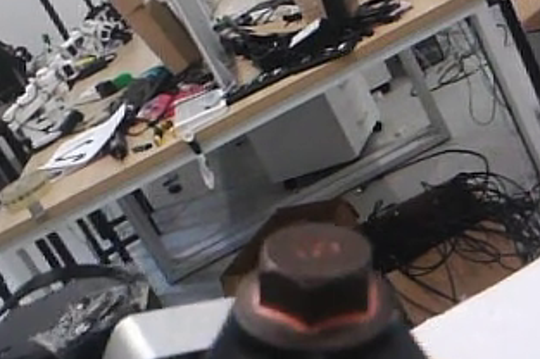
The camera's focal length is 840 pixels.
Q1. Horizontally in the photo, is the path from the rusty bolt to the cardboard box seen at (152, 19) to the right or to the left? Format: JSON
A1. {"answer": "left"}

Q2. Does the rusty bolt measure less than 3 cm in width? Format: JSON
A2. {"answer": true}

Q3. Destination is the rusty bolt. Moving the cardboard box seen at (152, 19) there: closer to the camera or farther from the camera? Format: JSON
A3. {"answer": "closer"}

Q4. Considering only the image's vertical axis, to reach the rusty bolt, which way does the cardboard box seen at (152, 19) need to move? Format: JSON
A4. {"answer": "down"}

